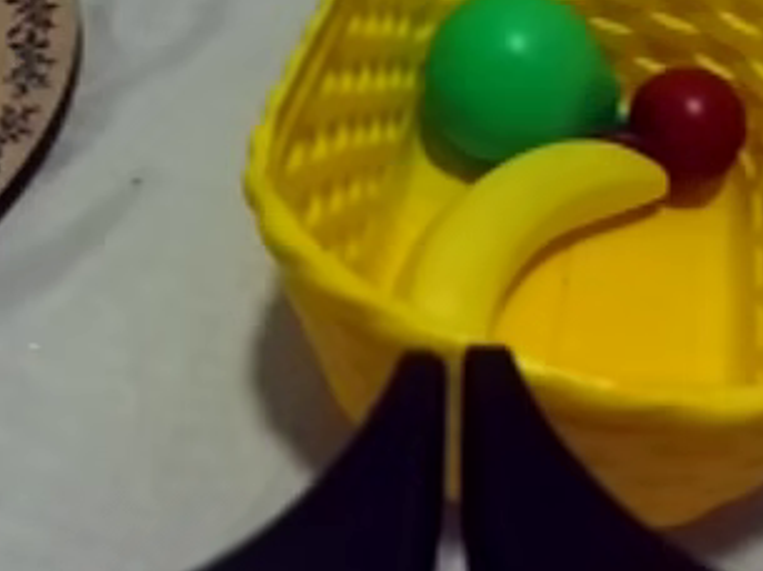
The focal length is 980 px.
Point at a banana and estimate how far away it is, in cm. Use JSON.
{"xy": [526, 224], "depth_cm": 32.2}
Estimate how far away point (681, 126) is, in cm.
36.1
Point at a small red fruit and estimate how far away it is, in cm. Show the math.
Location: (689, 118)
Edges: (646, 82), (730, 167)
Size in the image = √((730 - 646)² + (167 - 82)²) = 120 px
Actual size ≈ 4.6 cm
Depth = focal length × actual size / size in the image = 980 × 4.6 / 120 = 37.6 cm
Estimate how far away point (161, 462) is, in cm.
27.1
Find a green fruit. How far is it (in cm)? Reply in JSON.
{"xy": [519, 73], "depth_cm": 34.2}
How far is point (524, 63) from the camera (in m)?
0.342
